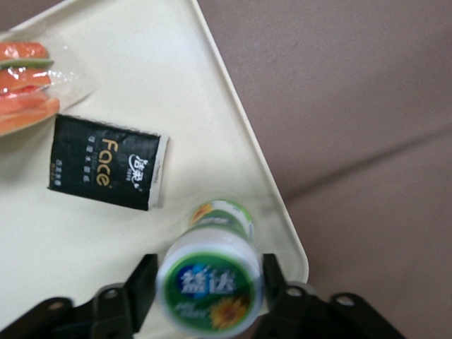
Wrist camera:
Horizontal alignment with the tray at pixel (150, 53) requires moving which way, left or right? left
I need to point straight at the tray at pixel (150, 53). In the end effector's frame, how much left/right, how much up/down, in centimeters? left by 4.8cm, up by 13.1cm
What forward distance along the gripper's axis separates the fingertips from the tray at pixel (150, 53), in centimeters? 5.7cm
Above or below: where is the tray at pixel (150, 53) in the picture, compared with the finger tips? above
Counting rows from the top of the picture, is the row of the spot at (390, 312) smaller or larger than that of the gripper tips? larger
